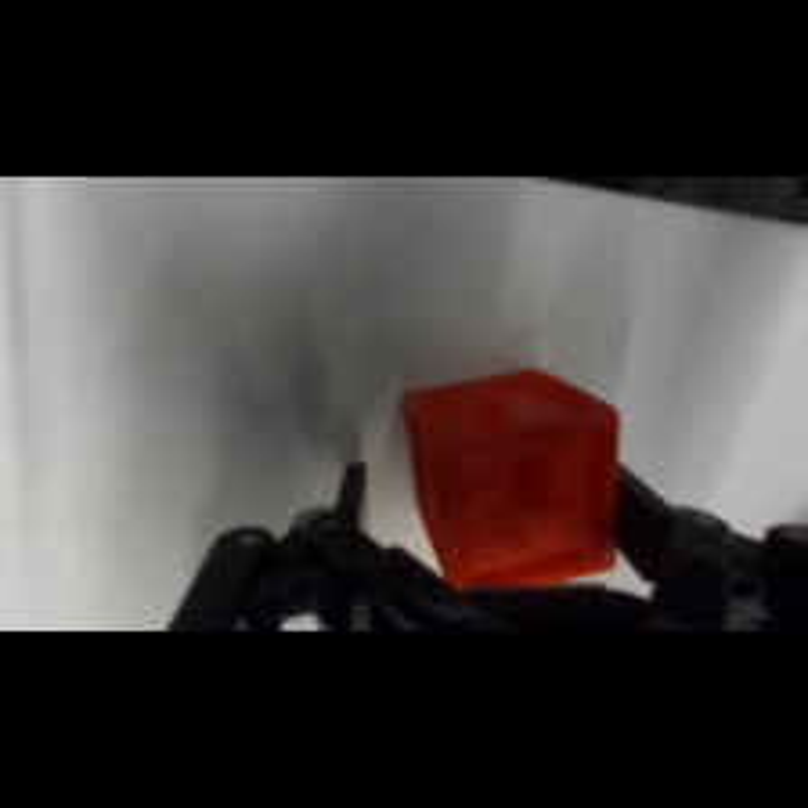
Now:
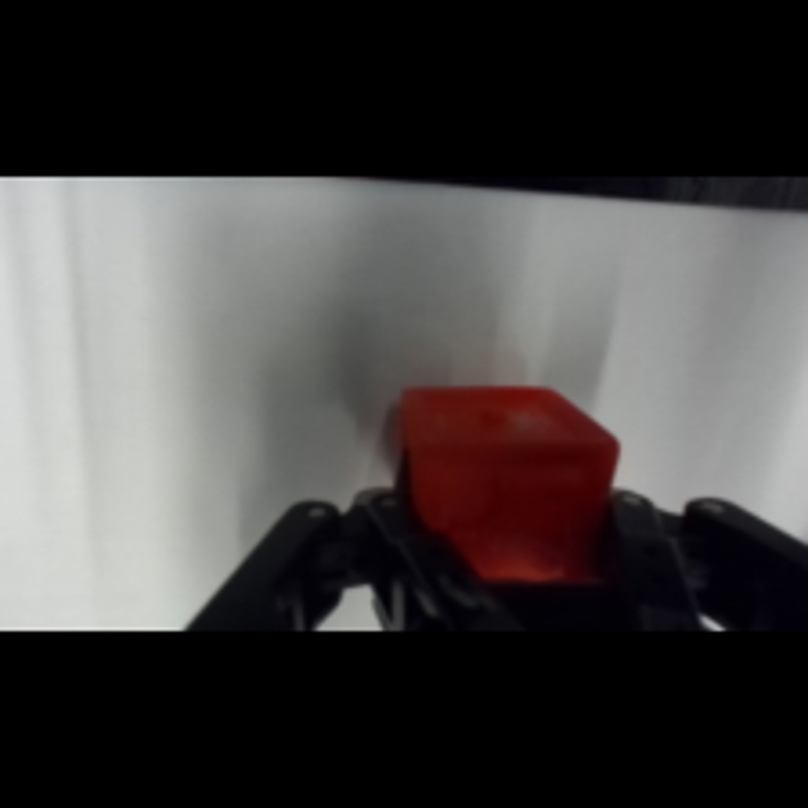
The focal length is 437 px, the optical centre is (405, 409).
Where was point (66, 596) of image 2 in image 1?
out of view
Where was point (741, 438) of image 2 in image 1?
[722, 446]
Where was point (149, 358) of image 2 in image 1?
[98, 329]
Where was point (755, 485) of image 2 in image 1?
[728, 492]
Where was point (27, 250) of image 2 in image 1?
out of view
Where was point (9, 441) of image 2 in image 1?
out of view
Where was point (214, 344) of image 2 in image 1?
[178, 317]
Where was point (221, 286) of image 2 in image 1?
[189, 250]
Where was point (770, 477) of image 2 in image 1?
[742, 485]
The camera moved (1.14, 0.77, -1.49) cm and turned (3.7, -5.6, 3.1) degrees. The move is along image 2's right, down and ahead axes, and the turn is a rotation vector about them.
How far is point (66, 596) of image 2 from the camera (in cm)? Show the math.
In image 1: out of view, so can't triangulate
Depth by eye ≈ 18.5 cm
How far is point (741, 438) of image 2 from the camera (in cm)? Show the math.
In image 1: (722, 446)
Lens distortion: small
Without the rotation = (722, 446) rotated by (-3.7, 5.6, -3.1) degrees = (797, 459)
Shift in x = 797 - 741 = 56 px
Pixels from centre = 797 - 405 = 392 px
Depth = (focal length × move right - pixels from centre × move ahead) / shift = (437 × 1.14 - 392 × (-1.49)) / 56 = (498.18 - (-584.08)) / 56 = 1082.26 / 56 = 19.3 cm
